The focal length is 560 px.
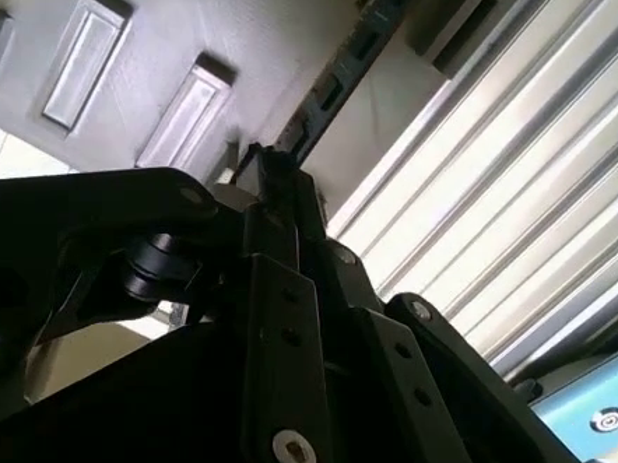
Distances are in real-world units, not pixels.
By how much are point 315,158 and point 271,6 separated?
67 mm

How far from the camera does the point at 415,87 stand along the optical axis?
23.0 centimetres

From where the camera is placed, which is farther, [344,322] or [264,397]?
[344,322]

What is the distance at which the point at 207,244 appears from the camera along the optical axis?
10.9 cm

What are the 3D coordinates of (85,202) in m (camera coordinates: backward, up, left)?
(-0.090, 0.005, 0.037)

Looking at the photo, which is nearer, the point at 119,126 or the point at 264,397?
the point at 264,397

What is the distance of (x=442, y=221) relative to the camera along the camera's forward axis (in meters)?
0.273

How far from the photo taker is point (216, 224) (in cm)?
11.2

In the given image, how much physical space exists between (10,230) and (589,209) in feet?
0.868

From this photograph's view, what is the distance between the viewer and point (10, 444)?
0.057m

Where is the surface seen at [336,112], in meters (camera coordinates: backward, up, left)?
(-0.153, 0.033, -0.007)

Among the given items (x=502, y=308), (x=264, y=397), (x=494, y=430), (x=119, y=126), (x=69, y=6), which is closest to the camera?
(x=264, y=397)

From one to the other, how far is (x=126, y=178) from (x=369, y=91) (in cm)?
14.9

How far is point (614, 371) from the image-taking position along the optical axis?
28.3 centimetres

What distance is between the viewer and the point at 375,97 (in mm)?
231

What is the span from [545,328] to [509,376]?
38mm

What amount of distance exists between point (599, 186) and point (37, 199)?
0.256 meters

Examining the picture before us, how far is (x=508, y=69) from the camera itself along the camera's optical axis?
0.235 meters

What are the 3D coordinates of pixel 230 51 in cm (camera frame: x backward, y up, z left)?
(-21.6, 7.2, 3.1)

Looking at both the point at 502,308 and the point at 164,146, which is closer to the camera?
the point at 164,146

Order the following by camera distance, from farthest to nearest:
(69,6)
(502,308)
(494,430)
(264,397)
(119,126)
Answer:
(502,308)
(119,126)
(69,6)
(494,430)
(264,397)

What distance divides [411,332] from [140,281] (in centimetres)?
5.1

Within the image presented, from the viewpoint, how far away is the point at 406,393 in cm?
8.1
